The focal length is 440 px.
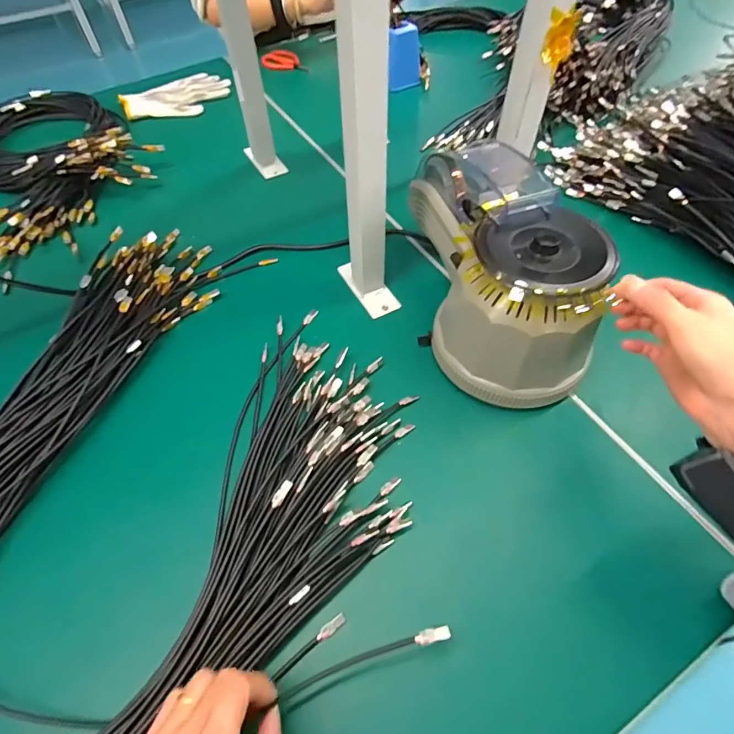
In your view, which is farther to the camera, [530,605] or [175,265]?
[175,265]

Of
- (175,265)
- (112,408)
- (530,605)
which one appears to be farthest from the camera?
(175,265)

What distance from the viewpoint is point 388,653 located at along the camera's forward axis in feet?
1.184

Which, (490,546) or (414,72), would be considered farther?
(414,72)

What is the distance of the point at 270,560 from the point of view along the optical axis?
0.355 m

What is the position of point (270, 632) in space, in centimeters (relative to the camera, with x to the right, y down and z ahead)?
(-7.1, 19.5, 32.2)

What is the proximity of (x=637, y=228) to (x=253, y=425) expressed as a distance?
1.902 ft

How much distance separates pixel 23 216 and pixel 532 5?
2.268ft

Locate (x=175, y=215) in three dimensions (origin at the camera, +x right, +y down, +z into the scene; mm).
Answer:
(-285, -226, 656)

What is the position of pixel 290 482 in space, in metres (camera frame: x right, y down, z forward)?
(-0.066, 0.099, 0.379)

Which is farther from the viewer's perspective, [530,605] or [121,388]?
[121,388]

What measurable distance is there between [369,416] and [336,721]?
0.238 meters

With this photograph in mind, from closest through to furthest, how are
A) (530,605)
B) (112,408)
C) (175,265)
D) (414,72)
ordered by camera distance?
1. (530,605)
2. (112,408)
3. (175,265)
4. (414,72)

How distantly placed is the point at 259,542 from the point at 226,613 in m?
0.054

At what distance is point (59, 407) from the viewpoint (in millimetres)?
432

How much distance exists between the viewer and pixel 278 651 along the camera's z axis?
1.047ft

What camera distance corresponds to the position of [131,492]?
18.64 inches

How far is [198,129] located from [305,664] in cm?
84.2

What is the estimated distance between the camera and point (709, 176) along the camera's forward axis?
0.555 meters

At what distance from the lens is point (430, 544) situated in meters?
0.408

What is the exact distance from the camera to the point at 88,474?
0.446m

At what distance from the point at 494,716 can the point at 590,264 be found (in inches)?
14.73

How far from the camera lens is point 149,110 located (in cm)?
81.9
